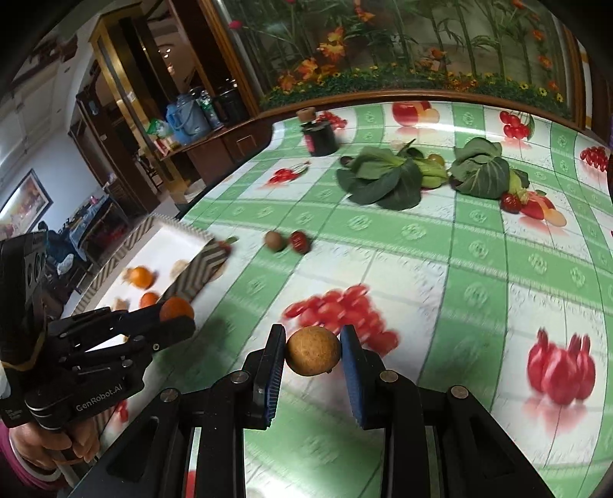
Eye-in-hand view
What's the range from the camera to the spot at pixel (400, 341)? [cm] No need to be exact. 15 centimetres
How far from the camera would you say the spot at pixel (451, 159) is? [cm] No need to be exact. 29 centimetres
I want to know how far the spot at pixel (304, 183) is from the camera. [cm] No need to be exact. 34 centimetres
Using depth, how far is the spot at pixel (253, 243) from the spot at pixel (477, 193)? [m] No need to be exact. 0.28 metres
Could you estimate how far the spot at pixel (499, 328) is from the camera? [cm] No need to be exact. 13 centimetres
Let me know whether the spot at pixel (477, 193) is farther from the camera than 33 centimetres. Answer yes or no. no
